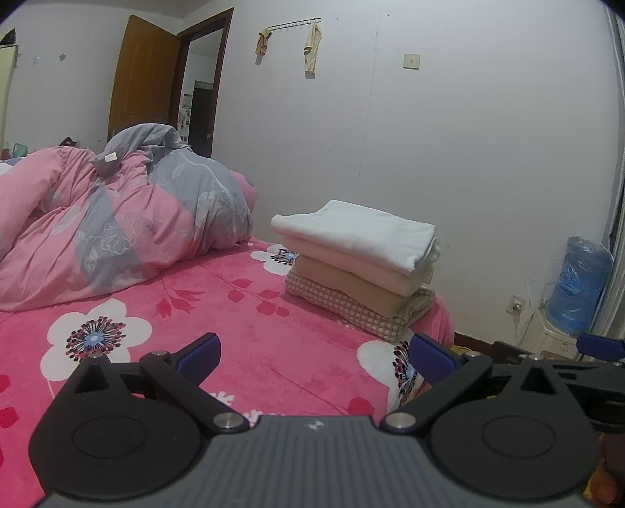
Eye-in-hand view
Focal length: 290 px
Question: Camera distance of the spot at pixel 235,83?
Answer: It's about 150.3 cm away.

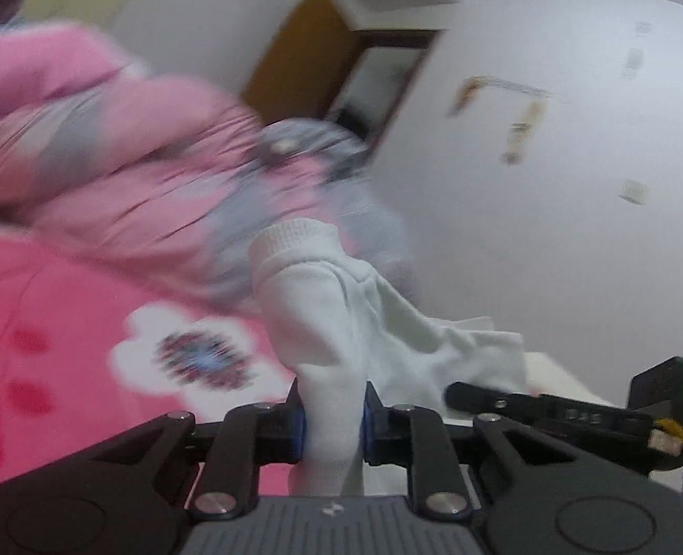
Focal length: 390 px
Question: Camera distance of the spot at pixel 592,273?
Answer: It's about 123.6 cm away.

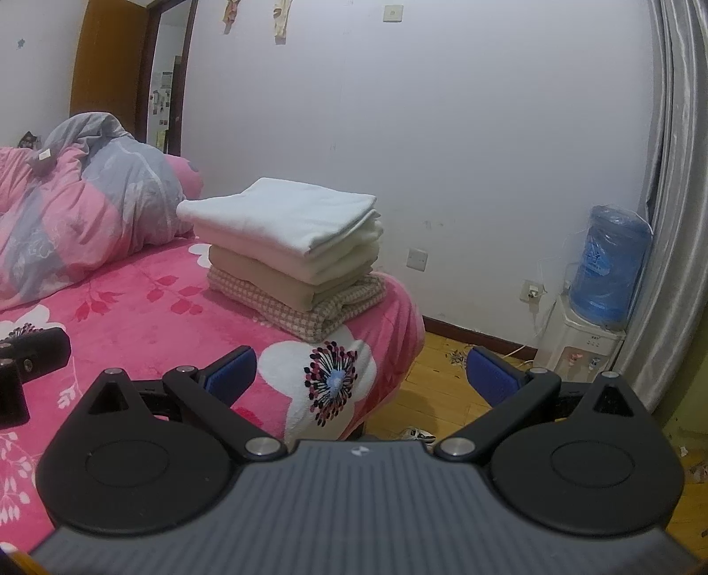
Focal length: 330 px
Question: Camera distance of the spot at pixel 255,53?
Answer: It's about 124.6 cm away.

